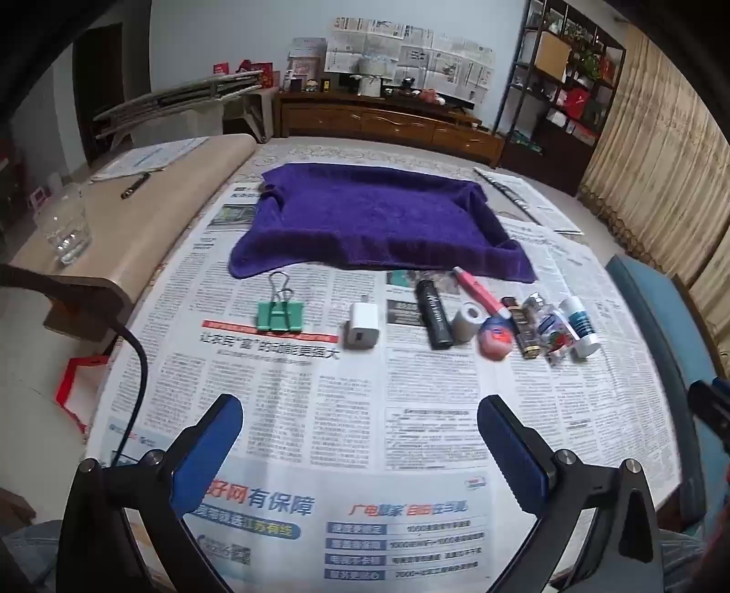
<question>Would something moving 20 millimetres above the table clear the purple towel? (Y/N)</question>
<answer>N</answer>
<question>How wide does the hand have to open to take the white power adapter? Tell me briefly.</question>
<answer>25 millimetres or so.</answer>
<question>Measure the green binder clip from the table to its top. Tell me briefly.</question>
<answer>I'd say 19 millimetres.</answer>
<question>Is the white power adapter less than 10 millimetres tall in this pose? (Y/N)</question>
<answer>N</answer>
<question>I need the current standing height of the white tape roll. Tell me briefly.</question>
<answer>It's 28 millimetres tall.</answer>
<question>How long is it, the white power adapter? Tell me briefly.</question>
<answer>Maybe 41 millimetres.</answer>
